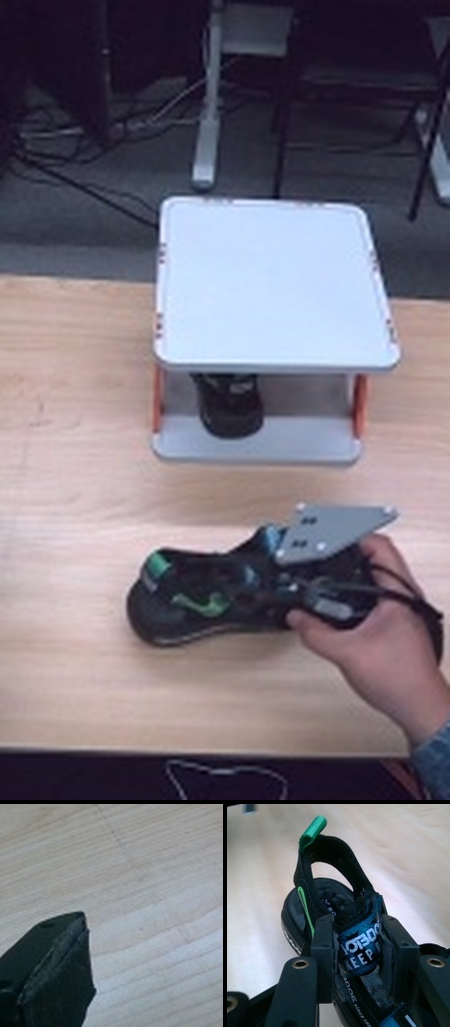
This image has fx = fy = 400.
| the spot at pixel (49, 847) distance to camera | 0.254m |
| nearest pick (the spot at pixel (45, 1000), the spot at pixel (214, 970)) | The spot at pixel (45, 1000) |
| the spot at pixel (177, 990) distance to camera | 0.193m |
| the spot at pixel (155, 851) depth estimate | 0.245m |
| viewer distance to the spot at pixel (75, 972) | 0.100m |
